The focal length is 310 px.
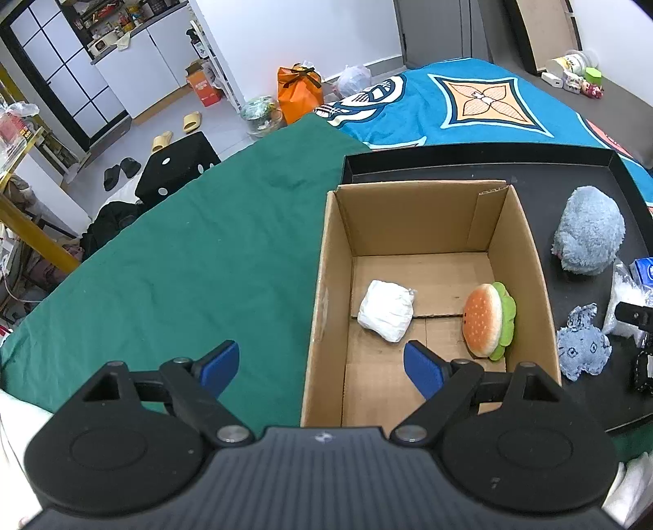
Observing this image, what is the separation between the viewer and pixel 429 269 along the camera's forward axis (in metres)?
0.285

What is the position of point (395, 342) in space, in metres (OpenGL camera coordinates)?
(0.065, -0.062, -0.260)

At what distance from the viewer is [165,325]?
357 mm

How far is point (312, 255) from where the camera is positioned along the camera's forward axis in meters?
0.348

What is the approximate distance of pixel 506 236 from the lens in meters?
0.220

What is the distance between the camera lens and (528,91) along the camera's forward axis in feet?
1.277

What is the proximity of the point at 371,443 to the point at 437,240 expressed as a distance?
25.0 cm

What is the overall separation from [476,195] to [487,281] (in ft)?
0.287

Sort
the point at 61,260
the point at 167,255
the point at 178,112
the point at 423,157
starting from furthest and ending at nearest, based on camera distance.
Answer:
the point at 178,112, the point at 61,260, the point at 167,255, the point at 423,157

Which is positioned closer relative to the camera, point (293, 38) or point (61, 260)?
point (61, 260)

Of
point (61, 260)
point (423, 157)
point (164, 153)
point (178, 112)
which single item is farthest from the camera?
point (178, 112)

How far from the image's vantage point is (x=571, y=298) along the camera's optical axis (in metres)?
0.230

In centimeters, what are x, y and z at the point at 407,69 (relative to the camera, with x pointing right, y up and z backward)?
(47.9, 113.3, -137.1)

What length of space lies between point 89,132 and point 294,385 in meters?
3.290

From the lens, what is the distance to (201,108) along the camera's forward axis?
168.9 centimetres

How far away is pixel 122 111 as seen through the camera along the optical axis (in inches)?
84.64

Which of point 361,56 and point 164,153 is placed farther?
point 361,56

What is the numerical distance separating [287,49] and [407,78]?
961mm

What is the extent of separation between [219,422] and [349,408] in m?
0.196

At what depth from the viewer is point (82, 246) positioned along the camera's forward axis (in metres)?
1.163

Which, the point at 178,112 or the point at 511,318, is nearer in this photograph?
the point at 511,318

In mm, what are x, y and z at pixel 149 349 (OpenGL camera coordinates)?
(-226, -101, -345)

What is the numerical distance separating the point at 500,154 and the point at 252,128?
1.164 metres
